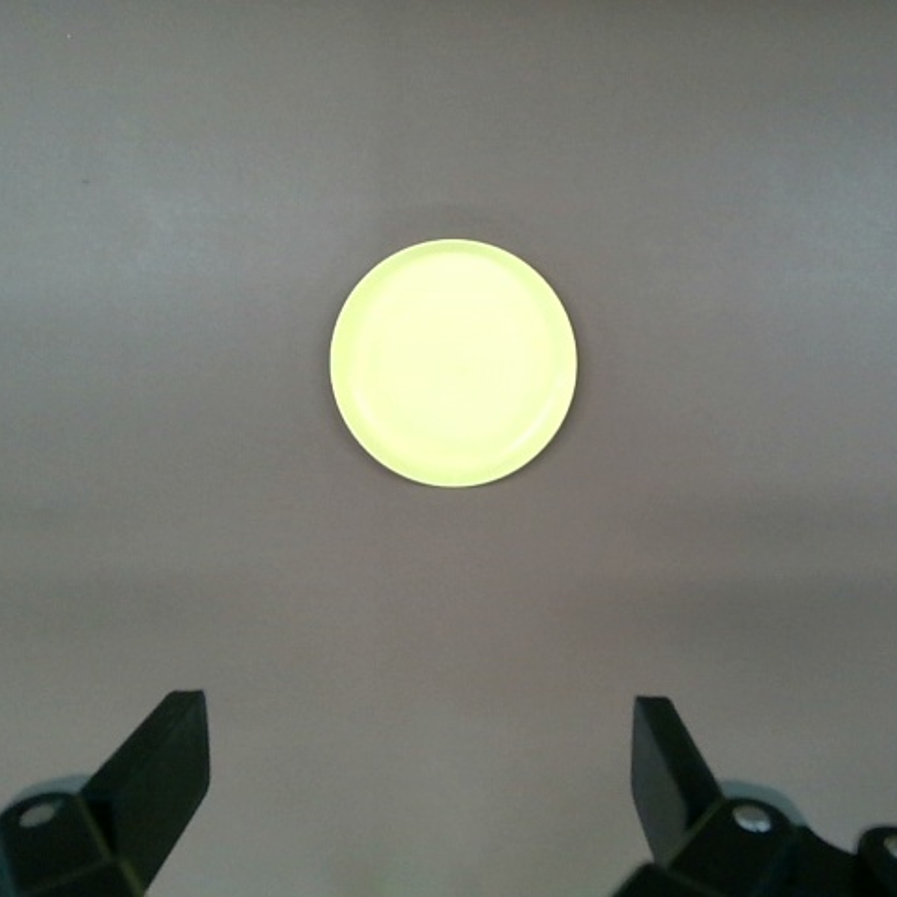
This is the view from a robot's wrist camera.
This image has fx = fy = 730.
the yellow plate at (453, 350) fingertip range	41.0 centimetres
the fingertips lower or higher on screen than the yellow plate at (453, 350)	lower
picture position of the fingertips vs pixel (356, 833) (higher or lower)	higher
